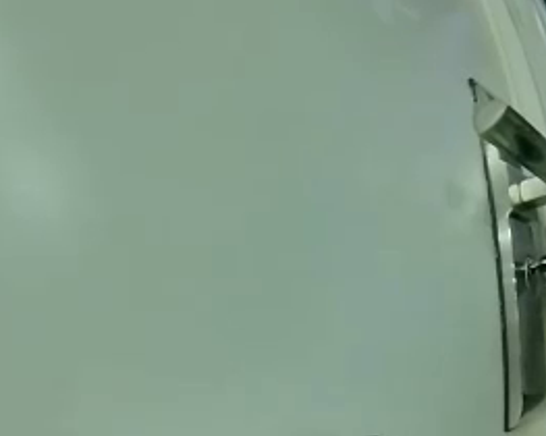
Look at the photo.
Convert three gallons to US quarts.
Three US gallons is 12 quarts.
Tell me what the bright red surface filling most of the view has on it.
It's grey-green, not red, and mostly bare.
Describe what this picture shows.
A plain, pale grey-green surface fills most of the view, with metallic parts, probably of the gripper, along the right edge.
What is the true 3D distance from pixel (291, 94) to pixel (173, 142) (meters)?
about 0.075 metres
